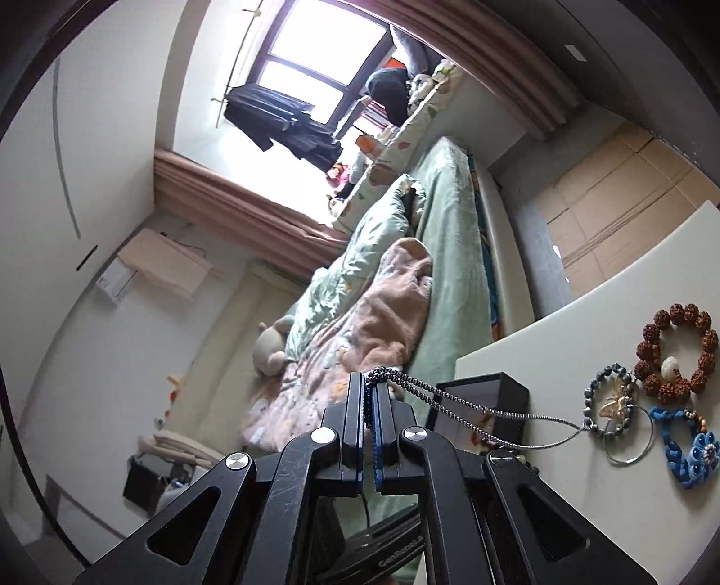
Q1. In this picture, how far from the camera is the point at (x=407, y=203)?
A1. Roughly 950mm.

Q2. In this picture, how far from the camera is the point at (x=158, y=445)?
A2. Roughly 1483mm.

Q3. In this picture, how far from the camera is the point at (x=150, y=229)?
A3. Roughly 2134mm.

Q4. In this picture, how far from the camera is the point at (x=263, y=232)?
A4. Roughly 2164mm.

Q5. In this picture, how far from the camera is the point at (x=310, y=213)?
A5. Roughly 2191mm.

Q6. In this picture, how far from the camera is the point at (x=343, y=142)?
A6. Roughly 2224mm.

